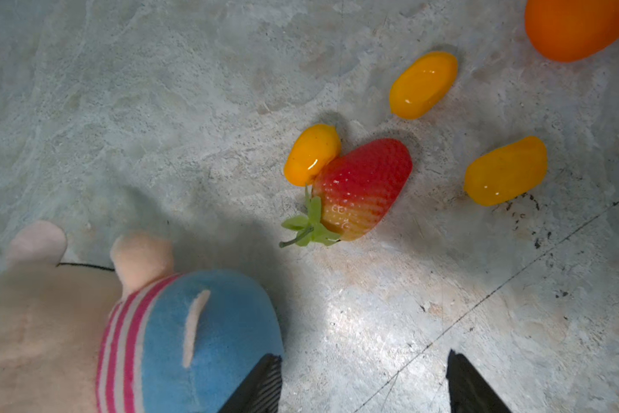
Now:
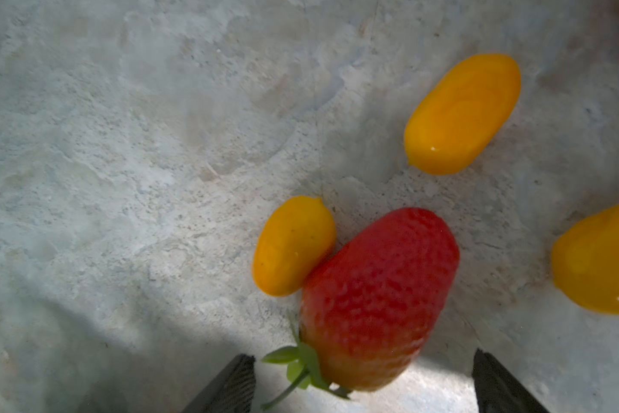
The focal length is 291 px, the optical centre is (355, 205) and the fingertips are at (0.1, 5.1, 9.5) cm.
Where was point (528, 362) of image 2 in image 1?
[449, 249]
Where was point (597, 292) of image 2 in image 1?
[486, 191]
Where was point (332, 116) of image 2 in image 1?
[349, 81]
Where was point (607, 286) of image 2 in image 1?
[492, 187]
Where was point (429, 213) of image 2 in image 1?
[398, 141]
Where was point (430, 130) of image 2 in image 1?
[403, 92]
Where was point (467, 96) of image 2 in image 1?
[424, 71]
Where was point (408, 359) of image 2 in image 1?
[374, 225]
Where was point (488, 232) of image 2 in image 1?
[434, 163]
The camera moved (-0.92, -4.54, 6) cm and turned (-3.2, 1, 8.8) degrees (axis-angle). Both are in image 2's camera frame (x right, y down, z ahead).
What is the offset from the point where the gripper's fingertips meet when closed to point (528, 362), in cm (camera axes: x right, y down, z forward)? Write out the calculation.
Match in image 1: (449, 249)
Lens distortion: small
With the camera's turn undone = (449, 249) rotated by (3.2, -1, -8.8) degrees = (447, 218)
Parallax in y = 218 - 362 = -144 px
Pixels from centre = 218 - 205 = 13 px
Depth = (focal length * move down - pixels from centre * move ahead) / parallax = (291 * (-4.54) - 13 * 6) / (-144) = (-1321.14 - 78) / (-144) = -1399.14 / (-144) = 9.7 cm
Right of the camera ≈ 5.8 cm
Down from the camera ≈ 4.9 cm
From the fingertips = (right, down, depth) - fingertips = (5.8, 4.9, 9.7) - (0.1, 5.1, 9.5) = (5.7, -0.2, 0.2) cm
If I closed now, would that point be between the fingertips? no
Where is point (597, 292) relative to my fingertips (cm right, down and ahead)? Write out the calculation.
Match in image 1: (486, 191)
Lens distortion: small
With the camera's turn undone = (486, 191) rotated by (3.2, -1, -8.8) degrees = (476, 155)
Parallax in y = 155 - 292 = -137 px
Pixels from centre = 155 - 205 = -50 px
Depth = (focal length * move down - pixels from centre * move ahead) / parallax = (291 * (-4.54) - (-50) * 6) / (-137) = (-1321.14 - (-300)) / (-137) = -1021.14 / (-137) = 7.5 cm
Right of the camera = (x - centre x) * depth / focal length = (597 - 355) * 7.5 / 291 = 6.2 cm
Down from the camera = (y - centre y) * depth / focal length = (292 - 205) * 7.5 / 291 = 2.2 cm
From the fingertips = (right, down, depth) - fingertips = (6.2, 2.2, 7.5) - (0.1, 5.1, 9.5) = (6.1, -2.9, -2.0) cm
If I closed now, would that point be between the fingertips? no
